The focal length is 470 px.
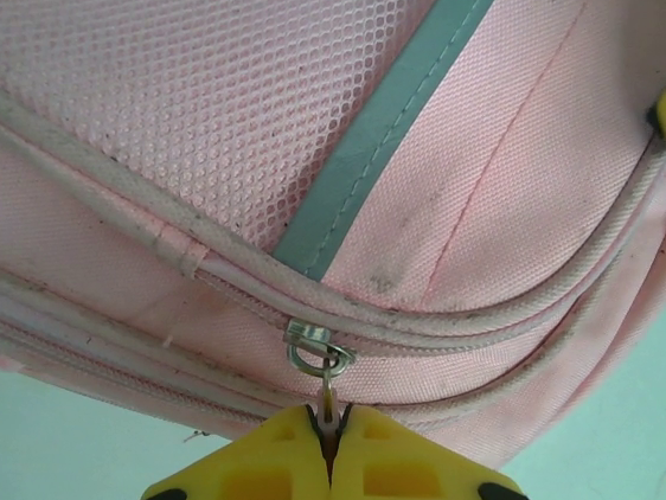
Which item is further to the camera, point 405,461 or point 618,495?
point 618,495

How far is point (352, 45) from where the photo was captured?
102mm

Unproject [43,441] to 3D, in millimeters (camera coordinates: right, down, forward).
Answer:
(-119, 79, 186)

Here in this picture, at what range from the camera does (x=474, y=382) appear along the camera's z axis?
0.134 metres

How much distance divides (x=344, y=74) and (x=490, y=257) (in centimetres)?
5.6

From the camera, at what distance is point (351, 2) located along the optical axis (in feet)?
0.332

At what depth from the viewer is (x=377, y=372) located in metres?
0.118

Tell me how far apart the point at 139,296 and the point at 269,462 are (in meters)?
0.057

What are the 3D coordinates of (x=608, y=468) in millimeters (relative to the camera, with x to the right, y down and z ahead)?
(148, 118, 248)

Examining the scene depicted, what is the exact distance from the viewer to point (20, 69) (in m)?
0.086

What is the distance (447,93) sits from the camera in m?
0.108

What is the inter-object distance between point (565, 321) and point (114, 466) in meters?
0.185

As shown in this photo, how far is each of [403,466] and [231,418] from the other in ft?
0.210

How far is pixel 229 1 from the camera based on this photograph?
3.76 inches

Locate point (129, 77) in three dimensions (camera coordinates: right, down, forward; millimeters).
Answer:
(-40, -34, 92)

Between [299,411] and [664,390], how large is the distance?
26.3 centimetres

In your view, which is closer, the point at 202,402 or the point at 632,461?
the point at 202,402

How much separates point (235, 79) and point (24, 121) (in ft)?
0.132

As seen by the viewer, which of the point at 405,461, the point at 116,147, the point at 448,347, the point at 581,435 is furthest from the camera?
the point at 581,435

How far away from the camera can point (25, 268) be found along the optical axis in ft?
0.344

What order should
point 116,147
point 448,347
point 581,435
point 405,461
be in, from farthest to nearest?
point 581,435 → point 448,347 → point 116,147 → point 405,461

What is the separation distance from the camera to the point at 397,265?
108 mm

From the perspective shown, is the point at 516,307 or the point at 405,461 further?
the point at 516,307
